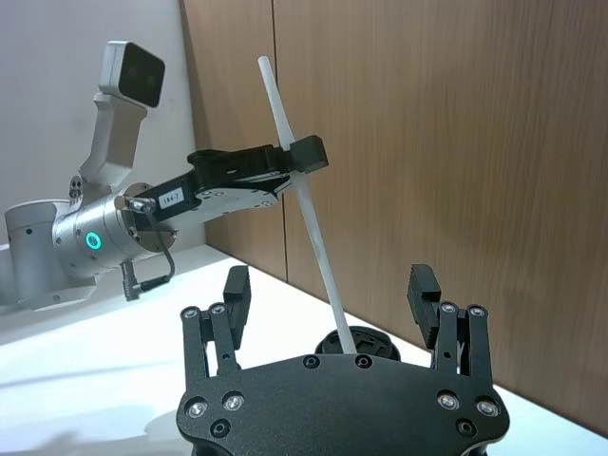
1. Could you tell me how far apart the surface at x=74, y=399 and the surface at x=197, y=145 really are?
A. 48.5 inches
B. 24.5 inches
B
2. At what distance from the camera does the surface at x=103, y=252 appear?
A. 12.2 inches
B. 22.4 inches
A
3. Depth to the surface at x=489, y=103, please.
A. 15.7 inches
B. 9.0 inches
A
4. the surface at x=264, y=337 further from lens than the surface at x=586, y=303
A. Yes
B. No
A
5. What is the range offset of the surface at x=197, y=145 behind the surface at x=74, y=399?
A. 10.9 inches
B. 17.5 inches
B
